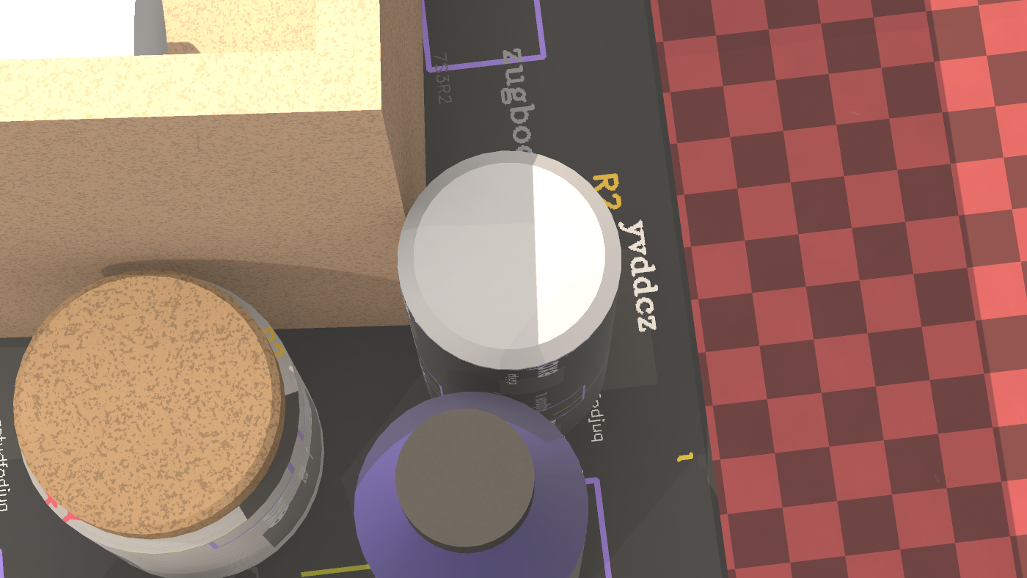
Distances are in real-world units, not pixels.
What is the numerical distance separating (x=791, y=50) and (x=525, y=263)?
105.0cm

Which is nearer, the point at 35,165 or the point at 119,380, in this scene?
the point at 35,165

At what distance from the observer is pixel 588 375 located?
2.070 feet

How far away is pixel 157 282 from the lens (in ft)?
2.004

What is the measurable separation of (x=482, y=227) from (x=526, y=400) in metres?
0.060

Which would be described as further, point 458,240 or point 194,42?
point 194,42

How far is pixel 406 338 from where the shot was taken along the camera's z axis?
70.8cm

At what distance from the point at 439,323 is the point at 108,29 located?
147mm

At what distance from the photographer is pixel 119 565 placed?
69.5 centimetres

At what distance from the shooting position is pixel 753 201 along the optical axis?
1578 mm

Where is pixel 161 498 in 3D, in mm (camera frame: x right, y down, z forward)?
(-86, 51, 600)

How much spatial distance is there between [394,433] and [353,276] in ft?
0.262

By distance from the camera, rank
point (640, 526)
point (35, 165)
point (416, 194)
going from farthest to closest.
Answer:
point (640, 526), point (416, 194), point (35, 165)

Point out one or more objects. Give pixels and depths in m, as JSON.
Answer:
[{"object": "jar", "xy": [169, 425], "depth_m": 0.603}, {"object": "bottle", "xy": [472, 494], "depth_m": 0.527}]

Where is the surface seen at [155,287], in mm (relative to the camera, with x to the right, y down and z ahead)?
(-89, 0, 611)

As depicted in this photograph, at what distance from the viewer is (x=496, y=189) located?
22.78 inches

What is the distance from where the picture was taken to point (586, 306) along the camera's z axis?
22.54 inches

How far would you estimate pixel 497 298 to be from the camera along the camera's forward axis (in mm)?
573
